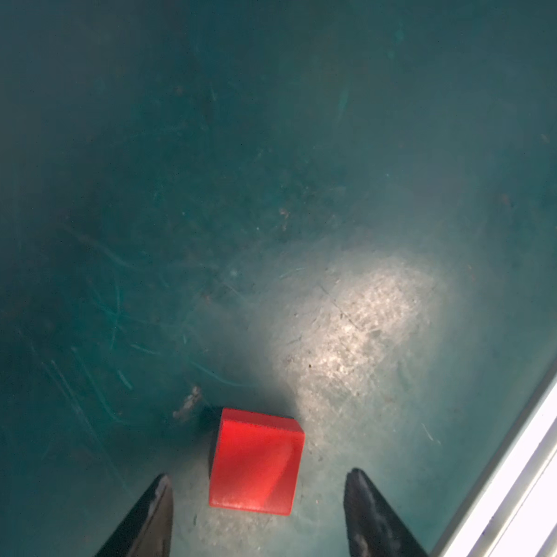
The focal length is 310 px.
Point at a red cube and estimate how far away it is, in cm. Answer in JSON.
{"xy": [259, 447], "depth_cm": 11.0}
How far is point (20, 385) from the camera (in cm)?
11.3
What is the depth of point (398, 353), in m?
0.130
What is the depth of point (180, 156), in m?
0.116
